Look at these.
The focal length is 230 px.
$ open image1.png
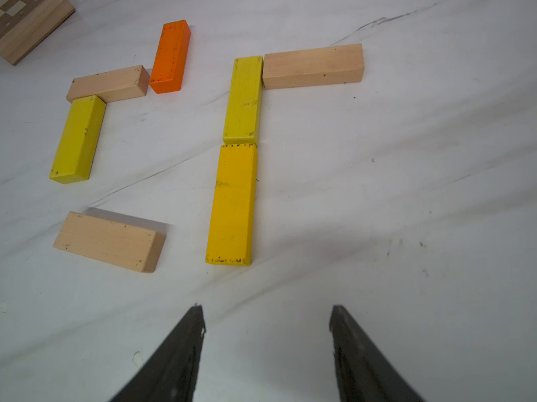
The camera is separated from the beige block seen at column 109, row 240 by 17.4 centimetres.
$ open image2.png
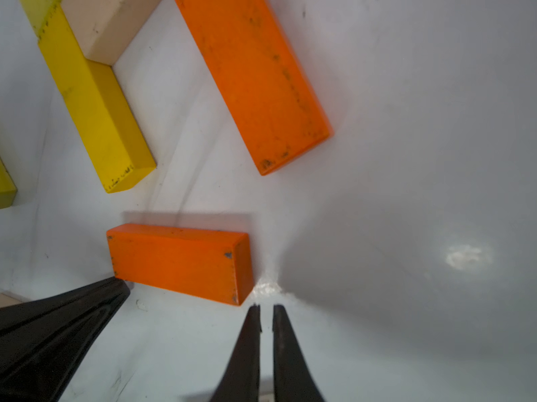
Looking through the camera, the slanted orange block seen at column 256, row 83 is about 7.7 centimetres away.
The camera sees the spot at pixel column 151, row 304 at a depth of 15.1 centimetres.
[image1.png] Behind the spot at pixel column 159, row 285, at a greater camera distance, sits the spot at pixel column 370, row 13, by 5.7 centimetres.
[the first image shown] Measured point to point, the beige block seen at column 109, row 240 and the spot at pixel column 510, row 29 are 37.5 centimetres apart.
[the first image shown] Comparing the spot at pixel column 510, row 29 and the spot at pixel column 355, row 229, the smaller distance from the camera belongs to the spot at pixel column 355, row 229.
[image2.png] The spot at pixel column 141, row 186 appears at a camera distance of 13.0 centimetres.
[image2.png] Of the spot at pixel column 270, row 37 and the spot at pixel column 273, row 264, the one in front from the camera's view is the spot at pixel column 270, row 37.
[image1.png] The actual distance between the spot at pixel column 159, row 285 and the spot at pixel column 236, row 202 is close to 8.3 centimetres.
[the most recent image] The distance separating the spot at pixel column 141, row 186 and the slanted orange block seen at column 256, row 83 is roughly 9.3 centimetres.
